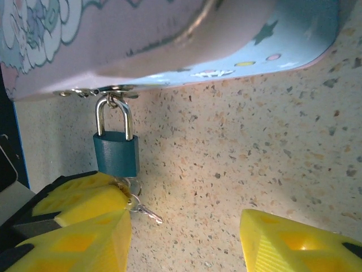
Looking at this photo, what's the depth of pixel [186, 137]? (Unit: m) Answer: around 0.140 meters
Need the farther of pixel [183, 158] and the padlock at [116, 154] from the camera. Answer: pixel [183, 158]
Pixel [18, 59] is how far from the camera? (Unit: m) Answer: around 0.106 meters
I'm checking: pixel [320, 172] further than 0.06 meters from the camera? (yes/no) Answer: yes
